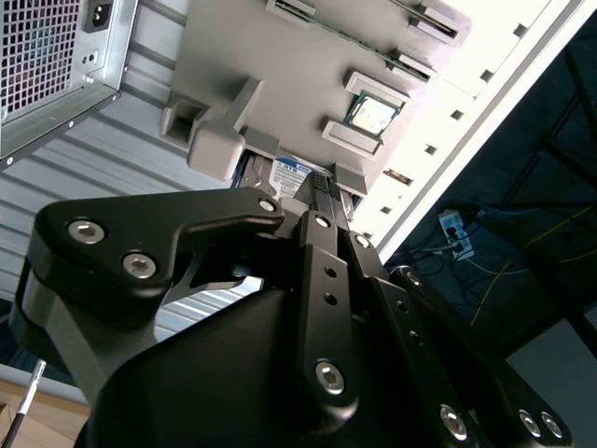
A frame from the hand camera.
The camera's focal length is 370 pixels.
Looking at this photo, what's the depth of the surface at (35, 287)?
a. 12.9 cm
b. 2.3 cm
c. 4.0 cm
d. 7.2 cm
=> d
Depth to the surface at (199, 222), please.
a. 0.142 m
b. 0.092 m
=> b
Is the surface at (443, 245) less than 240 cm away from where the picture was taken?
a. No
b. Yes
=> b
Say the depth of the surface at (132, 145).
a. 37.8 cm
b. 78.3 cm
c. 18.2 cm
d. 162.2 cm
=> a
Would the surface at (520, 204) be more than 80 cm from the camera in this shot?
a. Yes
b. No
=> a
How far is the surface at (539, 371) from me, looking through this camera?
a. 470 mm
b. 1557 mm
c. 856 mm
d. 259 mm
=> b
